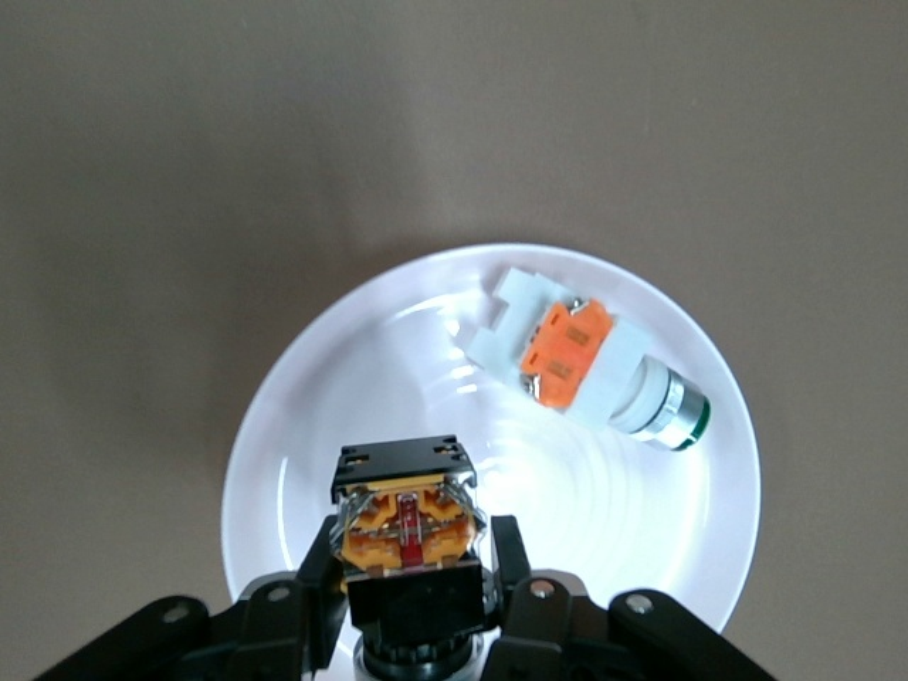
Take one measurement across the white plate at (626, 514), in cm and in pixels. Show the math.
True size ≈ 17.2 cm
Opposite edges: (248, 411), (754, 446)
Apparent size = √((754 - 248)² + (446 - 411)²) = 507 px
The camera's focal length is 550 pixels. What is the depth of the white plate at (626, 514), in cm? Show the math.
Distance from the camera = focal length × true size / apparent size = 550 × 17.2 / 507 = 18.7 cm
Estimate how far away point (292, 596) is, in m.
0.114
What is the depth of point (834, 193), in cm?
20.7
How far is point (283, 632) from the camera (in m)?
0.098
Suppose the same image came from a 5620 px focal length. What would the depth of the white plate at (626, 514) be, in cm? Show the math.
Distance from the camera = focal length × true size / apparent size = 5620 × 17.2 / 507 = 190.7 cm
